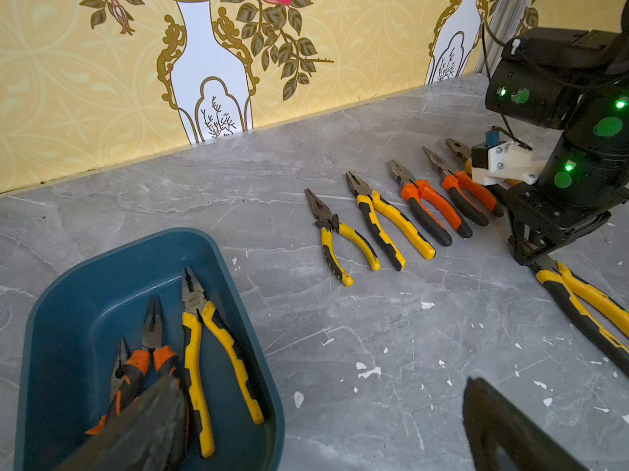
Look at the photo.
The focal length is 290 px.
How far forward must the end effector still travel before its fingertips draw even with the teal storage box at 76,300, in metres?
0.164 m or so.

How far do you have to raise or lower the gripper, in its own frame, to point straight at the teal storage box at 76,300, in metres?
You'd move 0.102 m down.

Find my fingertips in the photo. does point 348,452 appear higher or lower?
Point 348,452 is lower in the photo.

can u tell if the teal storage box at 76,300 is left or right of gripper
I'm going with left.

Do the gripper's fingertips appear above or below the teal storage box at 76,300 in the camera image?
The gripper's fingertips appear below the teal storage box at 76,300 in the camera image.

